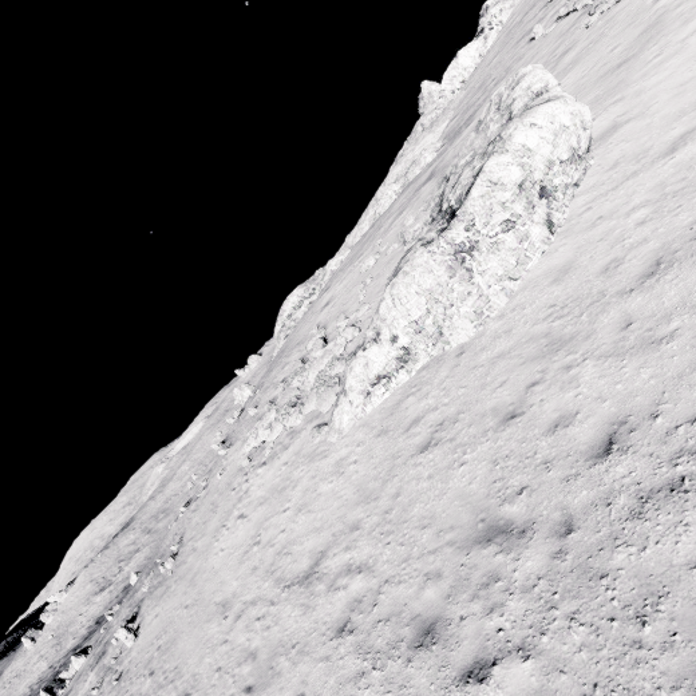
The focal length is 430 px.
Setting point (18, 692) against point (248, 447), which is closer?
point (248, 447)

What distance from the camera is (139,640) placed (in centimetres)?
1576

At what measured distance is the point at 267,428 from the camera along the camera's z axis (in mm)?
17607

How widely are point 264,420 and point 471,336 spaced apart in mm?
10172

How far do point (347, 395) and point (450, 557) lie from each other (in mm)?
6875

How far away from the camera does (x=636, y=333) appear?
7432mm

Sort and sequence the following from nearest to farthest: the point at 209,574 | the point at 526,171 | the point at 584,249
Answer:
the point at 584,249
the point at 526,171
the point at 209,574

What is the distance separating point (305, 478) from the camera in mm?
13338

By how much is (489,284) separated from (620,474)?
654 centimetres

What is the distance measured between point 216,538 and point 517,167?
1569 cm

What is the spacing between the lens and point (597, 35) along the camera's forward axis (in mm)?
17071

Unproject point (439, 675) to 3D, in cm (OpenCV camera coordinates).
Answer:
(133, 474, 584)

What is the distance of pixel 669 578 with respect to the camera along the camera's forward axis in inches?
178

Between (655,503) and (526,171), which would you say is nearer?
(655,503)

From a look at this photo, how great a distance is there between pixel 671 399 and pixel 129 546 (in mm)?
88606

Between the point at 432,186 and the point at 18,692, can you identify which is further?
the point at 18,692

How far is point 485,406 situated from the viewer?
9.20 m

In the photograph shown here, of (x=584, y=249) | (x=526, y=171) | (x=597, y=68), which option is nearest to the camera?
(x=584, y=249)

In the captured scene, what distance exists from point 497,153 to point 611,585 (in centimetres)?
1057

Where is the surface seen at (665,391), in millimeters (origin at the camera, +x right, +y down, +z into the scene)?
(4840, 666, 6223)

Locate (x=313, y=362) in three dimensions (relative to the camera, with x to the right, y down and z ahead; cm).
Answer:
(-137, 62, 1782)

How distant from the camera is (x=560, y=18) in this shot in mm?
21635

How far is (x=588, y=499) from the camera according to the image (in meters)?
5.96
